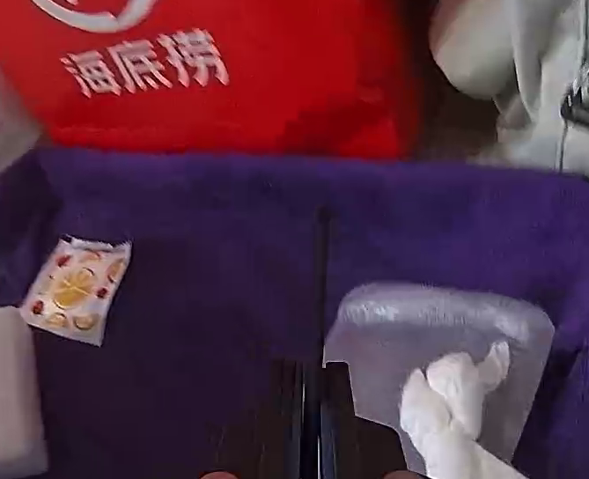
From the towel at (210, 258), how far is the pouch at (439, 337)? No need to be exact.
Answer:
The distance is about 122 mm.
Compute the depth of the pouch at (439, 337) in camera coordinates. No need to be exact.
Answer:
Close to 197 mm.
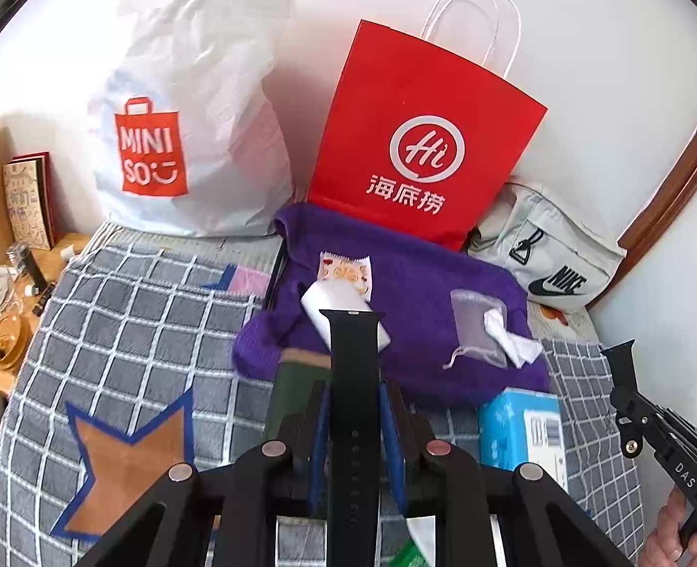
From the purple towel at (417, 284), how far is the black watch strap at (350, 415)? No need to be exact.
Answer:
The distance is about 305 mm.
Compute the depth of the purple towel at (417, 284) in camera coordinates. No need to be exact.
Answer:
Close to 392 mm.
